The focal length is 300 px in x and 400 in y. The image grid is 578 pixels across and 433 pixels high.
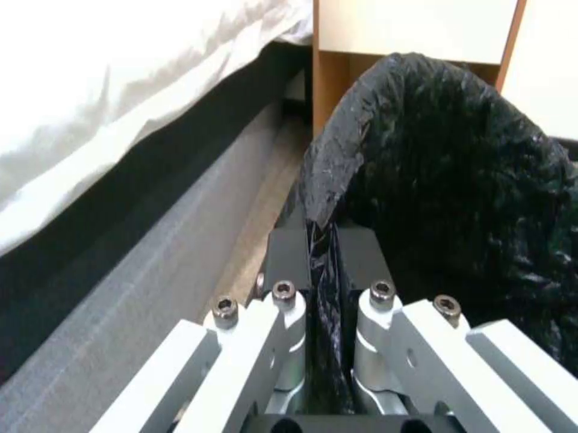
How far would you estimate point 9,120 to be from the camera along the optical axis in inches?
8.55

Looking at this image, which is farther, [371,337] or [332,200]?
[332,200]

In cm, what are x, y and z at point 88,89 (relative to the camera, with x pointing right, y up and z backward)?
(-18.3, 8.8, -26.3)

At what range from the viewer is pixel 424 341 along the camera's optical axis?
2.77 inches

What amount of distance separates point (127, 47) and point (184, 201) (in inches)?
9.14

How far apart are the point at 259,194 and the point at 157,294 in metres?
0.414

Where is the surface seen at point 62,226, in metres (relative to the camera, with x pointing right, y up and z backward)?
(-0.238, -0.005, -0.302)

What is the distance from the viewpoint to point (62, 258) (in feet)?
1.038

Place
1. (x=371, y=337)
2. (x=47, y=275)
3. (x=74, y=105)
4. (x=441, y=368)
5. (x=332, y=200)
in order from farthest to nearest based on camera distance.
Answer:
(x=47, y=275)
(x=74, y=105)
(x=332, y=200)
(x=371, y=337)
(x=441, y=368)

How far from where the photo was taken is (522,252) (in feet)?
0.670

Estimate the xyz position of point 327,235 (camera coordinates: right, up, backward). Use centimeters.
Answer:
(1.4, -0.5, -11.5)

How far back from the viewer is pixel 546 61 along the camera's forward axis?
30.77 inches

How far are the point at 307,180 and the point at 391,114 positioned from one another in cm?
5.6

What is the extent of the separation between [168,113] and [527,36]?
92.0cm

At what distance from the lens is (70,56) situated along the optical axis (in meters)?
0.246

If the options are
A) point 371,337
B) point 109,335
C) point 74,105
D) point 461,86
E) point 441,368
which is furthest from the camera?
point 109,335

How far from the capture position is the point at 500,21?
52.5cm

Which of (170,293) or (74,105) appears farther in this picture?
(170,293)

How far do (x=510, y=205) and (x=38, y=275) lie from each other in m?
0.422

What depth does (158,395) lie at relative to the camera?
66 mm

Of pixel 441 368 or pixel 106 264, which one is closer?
pixel 441 368

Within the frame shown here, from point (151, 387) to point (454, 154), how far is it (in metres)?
0.194

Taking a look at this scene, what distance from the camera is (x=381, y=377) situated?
0.301ft
